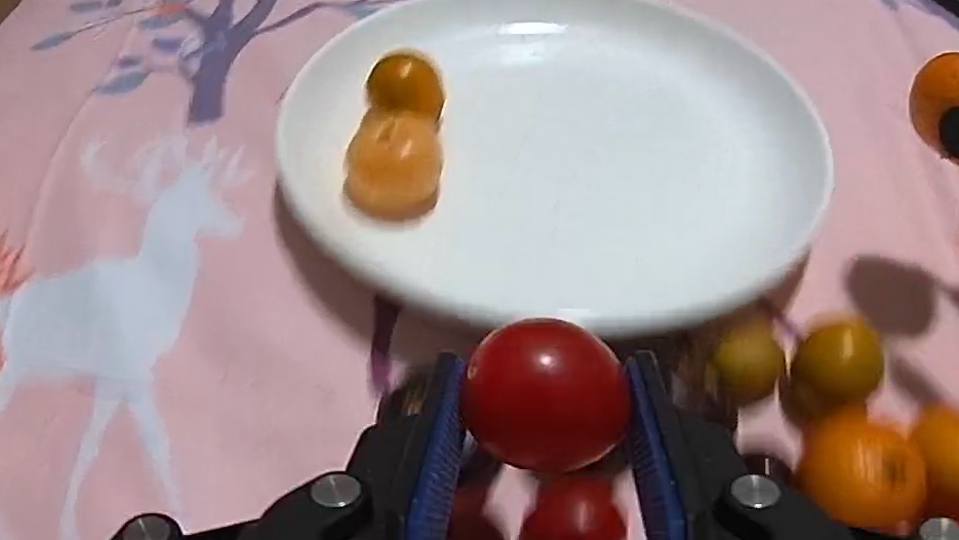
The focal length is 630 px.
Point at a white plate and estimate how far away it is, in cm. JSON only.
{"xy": [634, 168], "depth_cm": 30.1}
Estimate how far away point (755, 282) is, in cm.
21.4
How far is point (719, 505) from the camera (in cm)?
7.2
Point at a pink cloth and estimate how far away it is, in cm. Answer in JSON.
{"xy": [184, 354], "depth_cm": 21.1}
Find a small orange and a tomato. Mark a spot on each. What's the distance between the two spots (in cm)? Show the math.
Small orange: at (953, 80), depth ≈ 19.7 cm
Tomato: at (543, 395), depth ≈ 10.5 cm
Difference in the image plane ≈ 17.5 cm
Depth difference = 19.7 − 10.5 = 9.2 cm
Total distance = √(difference in the image plane² + depth difference²) = √(17.5² + 9.2²) = 19.8 cm
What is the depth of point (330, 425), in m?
0.20
